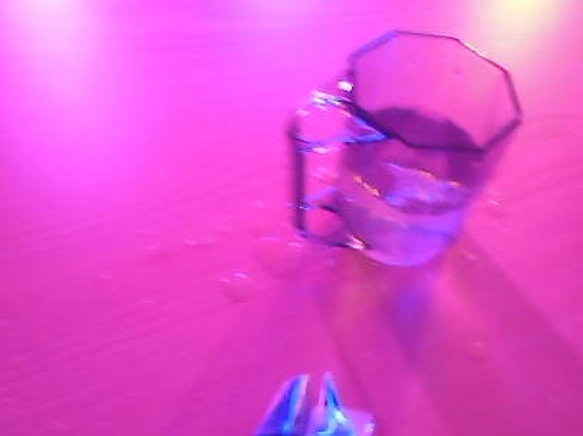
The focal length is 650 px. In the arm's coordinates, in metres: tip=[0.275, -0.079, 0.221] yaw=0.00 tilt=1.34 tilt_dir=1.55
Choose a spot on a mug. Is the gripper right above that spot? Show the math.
Mug: at (420, 116)
Where the gripper would land: below the picture
Offset right in the picture ≈ 0.043 m
Offset up in the picture ≈ 0.218 m
Picture right, in the arm's axes = (cos(yaw), sin(yaw)) = (cos(0.00), sin(0.00)) = (1.000, 0.000)
Picture up, in the arm's axes = (-sin(yaw), cos(yaw)) = (0.000, 1.000)
Move = offset right × picture right + offset up × picture up = 0.043 × (1.000, 0.000) + 0.218 × (0.000, 1.000) = (0.043, 0.218) m
New position = tip + move = (0.275, -0.079) + (0.043, 0.218) = (0.318, 0.139) m
Distance to move = √(0.043² + 0.218²) = 0.222 m
Lined up (within 0.02 m)? 0.222 ≥ 0.02, so no
